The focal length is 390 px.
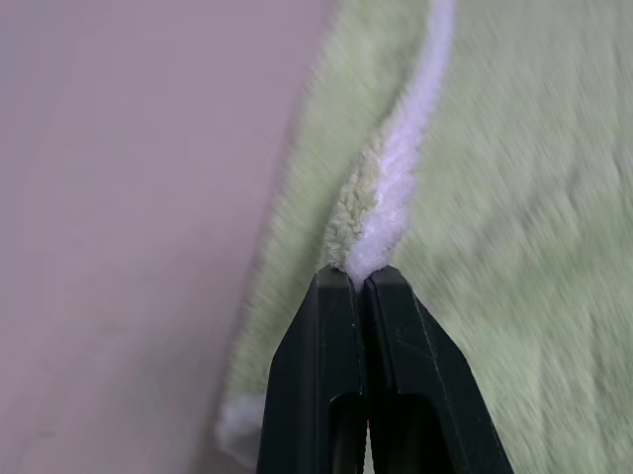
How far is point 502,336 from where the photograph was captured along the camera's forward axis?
0.349ft

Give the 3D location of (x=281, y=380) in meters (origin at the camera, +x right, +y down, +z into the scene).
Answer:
(-0.006, 0.022, 0.061)

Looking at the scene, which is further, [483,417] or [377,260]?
[377,260]

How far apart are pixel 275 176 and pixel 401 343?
0.097m

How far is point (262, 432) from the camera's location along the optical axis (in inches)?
2.19

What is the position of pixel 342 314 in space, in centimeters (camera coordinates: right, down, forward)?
(0.5, 1.3, 6.9)

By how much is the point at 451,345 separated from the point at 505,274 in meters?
0.057

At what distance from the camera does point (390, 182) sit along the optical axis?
4.14 inches

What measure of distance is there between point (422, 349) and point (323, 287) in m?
0.021

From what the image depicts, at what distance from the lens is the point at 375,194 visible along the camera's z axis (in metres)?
0.097

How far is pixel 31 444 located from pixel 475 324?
151 millimetres

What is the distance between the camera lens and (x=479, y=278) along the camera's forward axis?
114mm

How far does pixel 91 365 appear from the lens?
139mm

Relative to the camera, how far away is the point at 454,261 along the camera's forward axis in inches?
4.60

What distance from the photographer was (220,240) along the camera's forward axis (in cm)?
14.5

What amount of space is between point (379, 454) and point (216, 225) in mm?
105

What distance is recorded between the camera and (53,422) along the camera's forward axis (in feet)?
0.438

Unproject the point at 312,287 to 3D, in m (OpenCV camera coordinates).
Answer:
(-0.001, 0.010, 0.077)

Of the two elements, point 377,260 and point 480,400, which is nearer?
point 480,400
